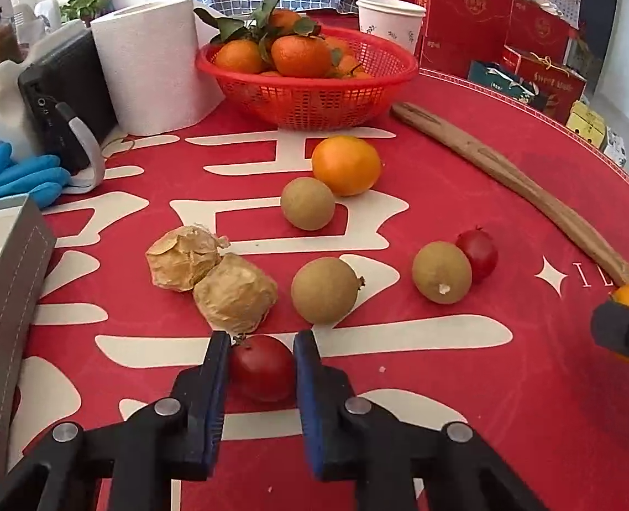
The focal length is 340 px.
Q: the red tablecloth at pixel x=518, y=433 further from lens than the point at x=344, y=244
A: nope
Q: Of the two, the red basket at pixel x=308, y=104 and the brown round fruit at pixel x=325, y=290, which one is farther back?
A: red basket
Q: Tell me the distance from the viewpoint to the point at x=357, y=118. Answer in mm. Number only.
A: 222
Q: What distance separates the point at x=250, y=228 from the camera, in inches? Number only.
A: 7
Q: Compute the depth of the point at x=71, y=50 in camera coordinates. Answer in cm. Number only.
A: 15
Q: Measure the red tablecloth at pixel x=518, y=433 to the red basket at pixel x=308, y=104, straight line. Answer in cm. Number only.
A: 21
